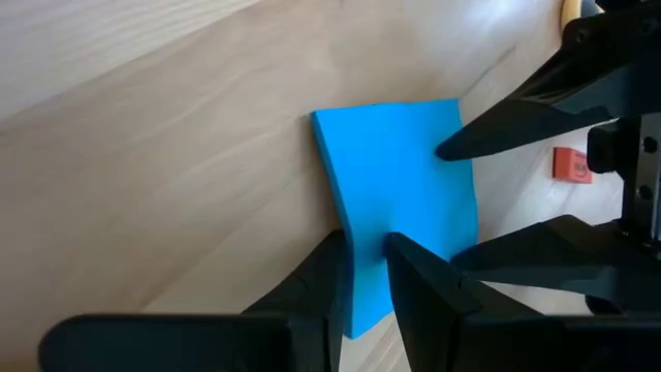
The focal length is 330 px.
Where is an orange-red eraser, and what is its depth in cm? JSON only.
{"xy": [570, 159], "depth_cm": 21.2}
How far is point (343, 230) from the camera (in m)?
0.105
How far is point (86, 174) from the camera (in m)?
0.067
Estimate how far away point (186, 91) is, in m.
0.078
